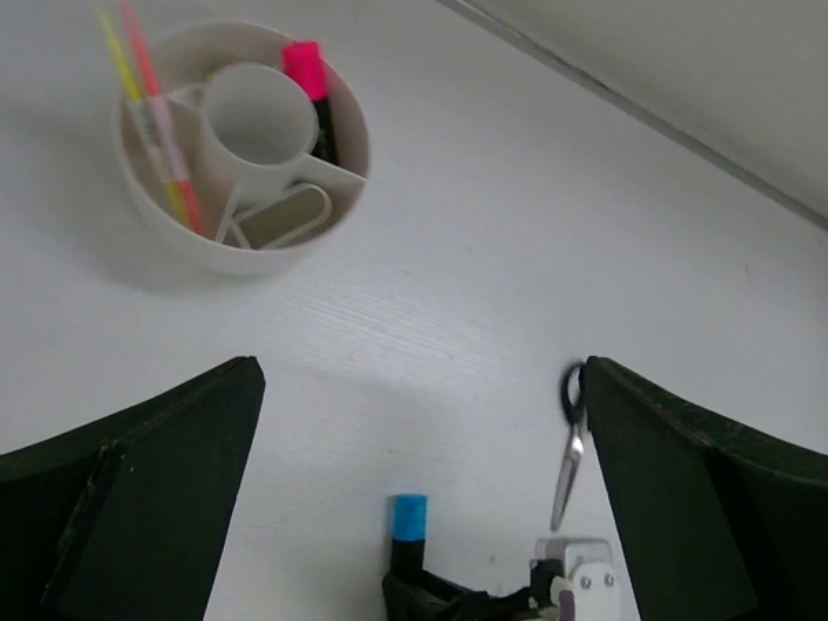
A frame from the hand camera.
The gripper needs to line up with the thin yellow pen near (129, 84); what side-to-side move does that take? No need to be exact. Left: 16 centimetres.
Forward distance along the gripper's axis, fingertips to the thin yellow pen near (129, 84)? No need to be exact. 20 centimetres.
